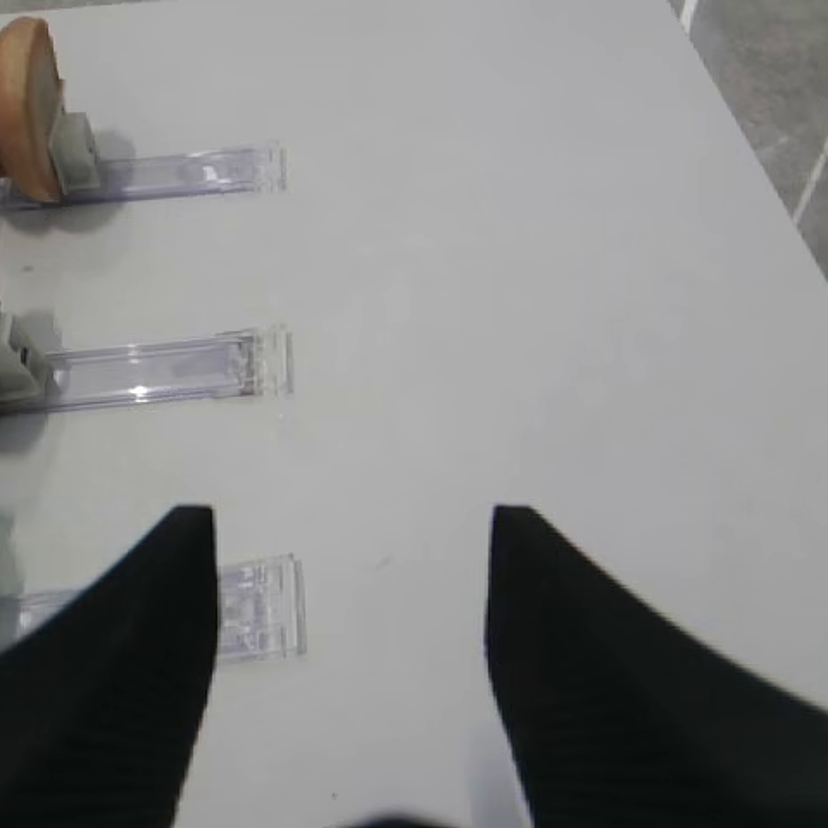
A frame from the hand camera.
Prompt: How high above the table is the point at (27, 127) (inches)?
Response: 2.7 inches

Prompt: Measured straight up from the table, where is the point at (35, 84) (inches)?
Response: 3.1 inches

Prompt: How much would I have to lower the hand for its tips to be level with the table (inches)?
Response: 8.1 inches

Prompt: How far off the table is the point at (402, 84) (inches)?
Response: 0.0 inches

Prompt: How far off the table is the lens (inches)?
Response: 12.6 inches

